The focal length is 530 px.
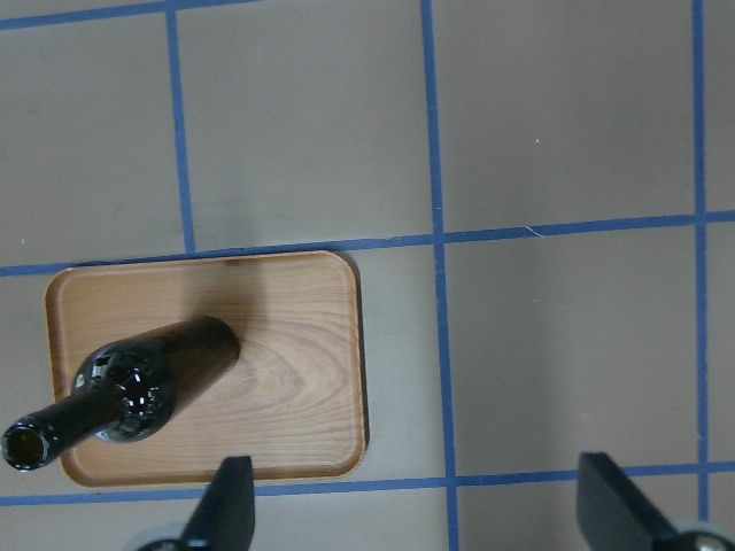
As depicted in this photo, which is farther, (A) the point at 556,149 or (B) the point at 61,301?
(B) the point at 61,301

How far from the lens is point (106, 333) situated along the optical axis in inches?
20.99

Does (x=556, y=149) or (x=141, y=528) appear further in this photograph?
(x=141, y=528)

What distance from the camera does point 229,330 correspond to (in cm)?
52.2

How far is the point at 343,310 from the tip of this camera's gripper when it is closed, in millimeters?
360

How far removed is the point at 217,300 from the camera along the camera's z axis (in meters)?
0.53

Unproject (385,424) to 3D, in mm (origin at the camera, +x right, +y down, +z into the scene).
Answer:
(15, 144, 524)

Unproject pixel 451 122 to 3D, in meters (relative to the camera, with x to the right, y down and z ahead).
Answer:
(0.077, -0.146, 0.501)

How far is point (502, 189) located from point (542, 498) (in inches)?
11.92

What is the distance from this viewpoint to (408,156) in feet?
1.66

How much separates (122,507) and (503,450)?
39.1cm

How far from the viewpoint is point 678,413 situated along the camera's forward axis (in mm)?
507

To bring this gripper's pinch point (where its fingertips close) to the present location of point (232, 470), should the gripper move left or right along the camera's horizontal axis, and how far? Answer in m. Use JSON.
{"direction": "left", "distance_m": 0.048}

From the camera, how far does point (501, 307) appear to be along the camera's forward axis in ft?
1.68

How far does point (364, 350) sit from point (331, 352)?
0.107 ft

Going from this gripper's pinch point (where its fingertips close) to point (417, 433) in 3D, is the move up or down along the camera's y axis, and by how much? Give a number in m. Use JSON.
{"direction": "down", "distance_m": 0.095}

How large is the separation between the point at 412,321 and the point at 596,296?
0.17 meters

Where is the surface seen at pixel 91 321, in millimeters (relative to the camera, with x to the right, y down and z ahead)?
(-280, 44, 533)

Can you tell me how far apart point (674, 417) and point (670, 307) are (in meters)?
0.11

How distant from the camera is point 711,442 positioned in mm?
507

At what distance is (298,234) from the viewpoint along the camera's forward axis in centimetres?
51.7

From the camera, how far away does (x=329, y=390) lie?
0.52 metres

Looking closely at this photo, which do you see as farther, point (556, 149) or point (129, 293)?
point (129, 293)

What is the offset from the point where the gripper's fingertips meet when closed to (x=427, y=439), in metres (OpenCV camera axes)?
(0.044, 0.101, 0.363)

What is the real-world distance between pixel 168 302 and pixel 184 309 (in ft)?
0.06
